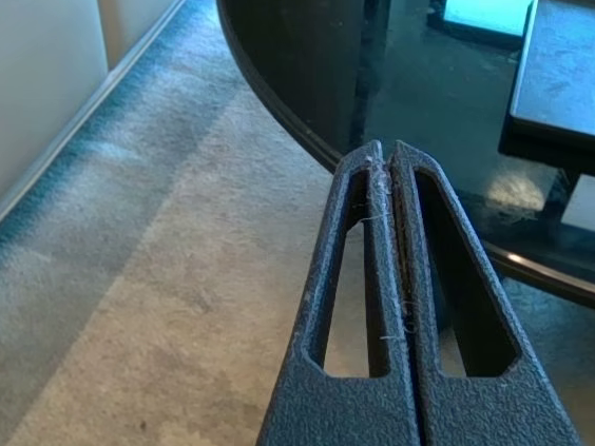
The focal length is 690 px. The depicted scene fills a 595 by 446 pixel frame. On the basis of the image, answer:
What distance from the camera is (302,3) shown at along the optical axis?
683 mm

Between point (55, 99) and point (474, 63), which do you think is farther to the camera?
point (55, 99)

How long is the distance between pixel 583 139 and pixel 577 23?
18.0 centimetres

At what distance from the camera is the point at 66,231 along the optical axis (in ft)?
3.539

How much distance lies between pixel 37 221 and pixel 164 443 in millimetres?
440

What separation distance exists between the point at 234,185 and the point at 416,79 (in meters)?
0.582

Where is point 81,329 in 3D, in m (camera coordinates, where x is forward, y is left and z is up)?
(0.957, 0.294, -0.146)

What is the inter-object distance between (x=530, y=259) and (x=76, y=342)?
0.672 meters

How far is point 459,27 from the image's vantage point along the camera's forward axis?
25.99 inches

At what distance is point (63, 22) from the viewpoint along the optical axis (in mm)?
940

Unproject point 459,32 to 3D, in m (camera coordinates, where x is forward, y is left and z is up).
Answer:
(0.657, -0.157, 0.185)

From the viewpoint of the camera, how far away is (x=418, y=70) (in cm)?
61.5

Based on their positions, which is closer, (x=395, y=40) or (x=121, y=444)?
(x=395, y=40)

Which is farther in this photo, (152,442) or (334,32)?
(152,442)

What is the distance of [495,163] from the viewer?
53.5cm

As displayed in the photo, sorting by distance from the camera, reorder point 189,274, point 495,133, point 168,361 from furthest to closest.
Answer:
point 189,274 → point 168,361 → point 495,133

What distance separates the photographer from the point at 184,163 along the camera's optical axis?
1.180 meters

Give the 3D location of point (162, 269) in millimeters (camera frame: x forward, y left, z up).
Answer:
(1027, 198, -69)

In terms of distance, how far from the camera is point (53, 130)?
0.980 m

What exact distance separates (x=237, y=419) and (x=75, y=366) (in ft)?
0.753

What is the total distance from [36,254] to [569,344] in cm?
78.2

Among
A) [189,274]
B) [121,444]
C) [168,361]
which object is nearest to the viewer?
[121,444]

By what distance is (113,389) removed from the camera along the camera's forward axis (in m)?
0.893
